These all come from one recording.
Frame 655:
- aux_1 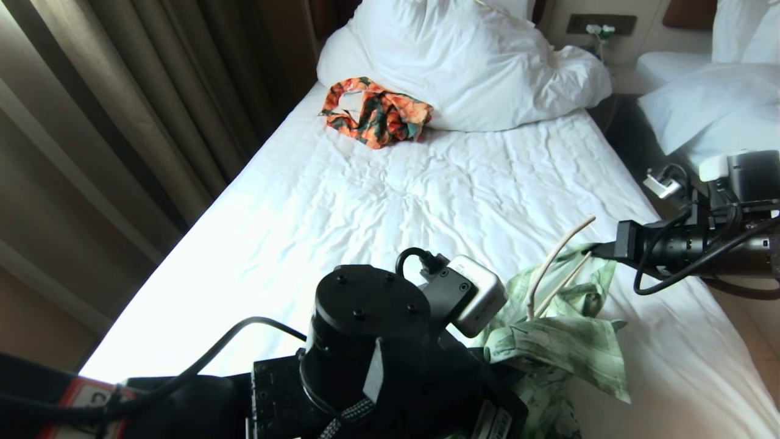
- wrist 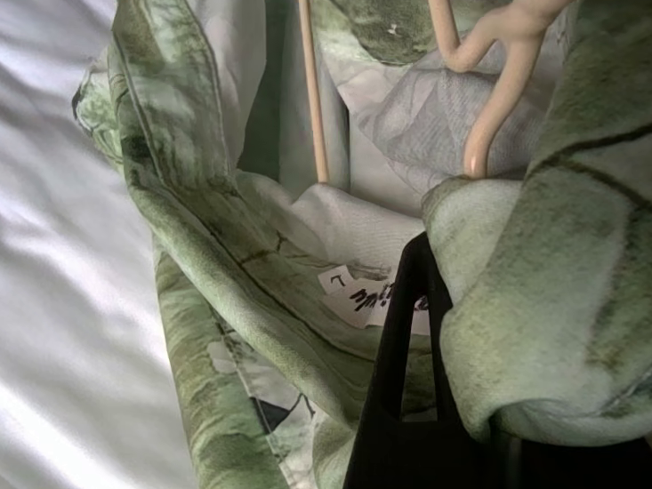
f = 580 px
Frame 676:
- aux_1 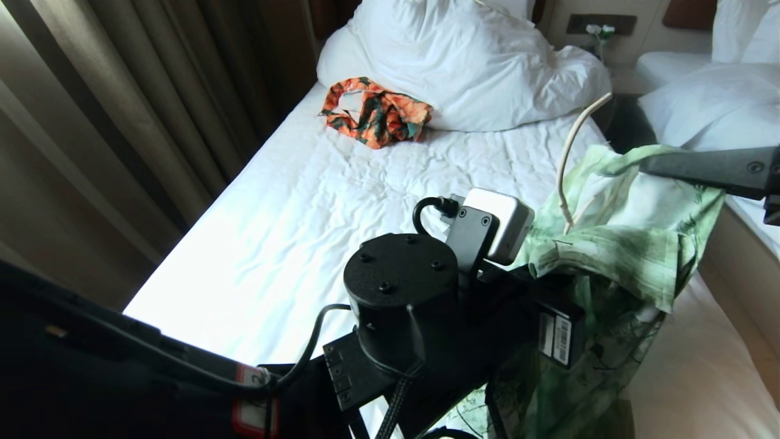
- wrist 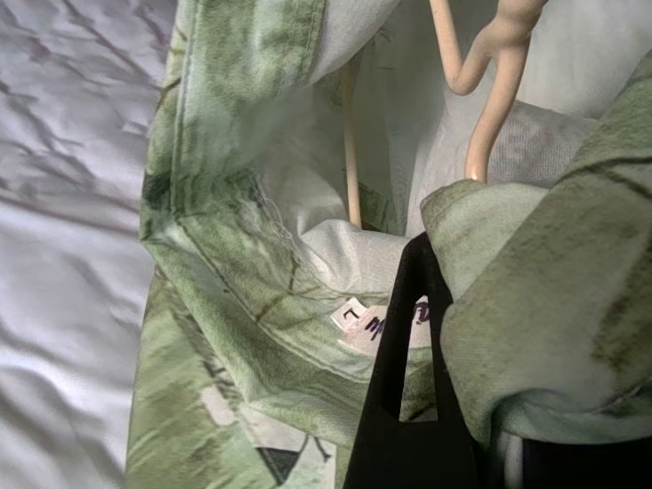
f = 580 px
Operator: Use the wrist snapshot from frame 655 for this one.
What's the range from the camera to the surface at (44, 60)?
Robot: It's roughly 0.360 m from the lens.
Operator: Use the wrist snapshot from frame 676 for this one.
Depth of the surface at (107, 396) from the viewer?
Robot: 0.375 m from the camera.
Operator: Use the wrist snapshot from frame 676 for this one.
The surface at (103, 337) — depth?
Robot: It's about 0.404 m away.
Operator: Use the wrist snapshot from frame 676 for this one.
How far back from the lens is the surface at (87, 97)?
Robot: 0.591 m, roughly.
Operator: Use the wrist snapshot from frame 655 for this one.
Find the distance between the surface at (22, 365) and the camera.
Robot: 0.284 m, roughly.
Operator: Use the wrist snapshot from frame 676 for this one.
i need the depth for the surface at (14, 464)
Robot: That's 0.334 m.
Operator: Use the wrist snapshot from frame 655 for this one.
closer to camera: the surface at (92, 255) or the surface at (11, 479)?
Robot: It looks like the surface at (11, 479) is nearer.
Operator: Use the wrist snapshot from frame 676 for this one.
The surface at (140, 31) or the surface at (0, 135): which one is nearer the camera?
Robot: The surface at (0, 135) is the nearer one.
